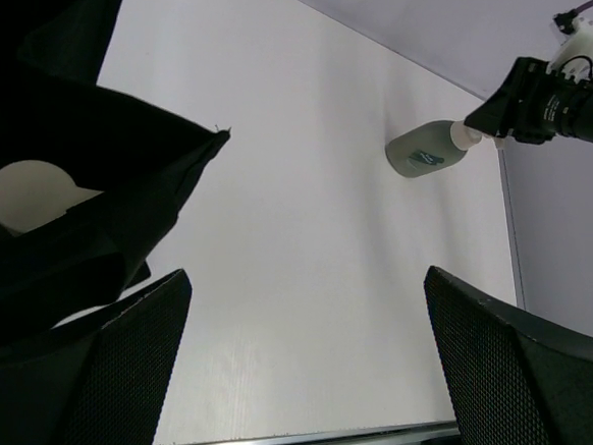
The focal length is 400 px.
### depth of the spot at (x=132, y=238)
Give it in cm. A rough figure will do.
Its depth is about 20 centimeters.

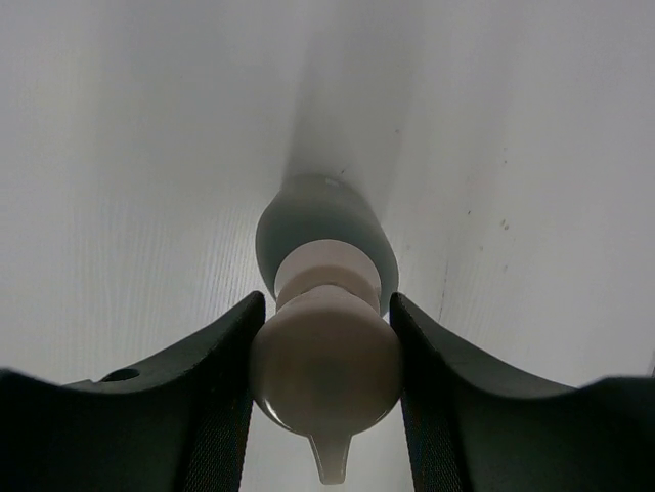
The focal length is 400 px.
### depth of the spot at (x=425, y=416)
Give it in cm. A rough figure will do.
Its depth is about 9 centimeters.

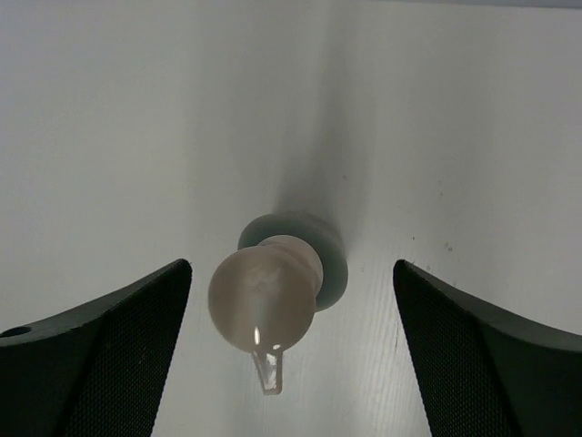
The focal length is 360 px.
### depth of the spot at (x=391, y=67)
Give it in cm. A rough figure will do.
Its depth is about 34 centimeters.

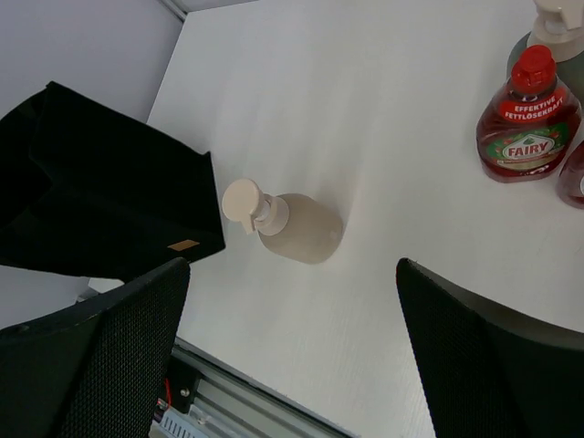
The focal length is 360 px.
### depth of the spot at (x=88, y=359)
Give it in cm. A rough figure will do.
Its depth is about 8 centimeters.

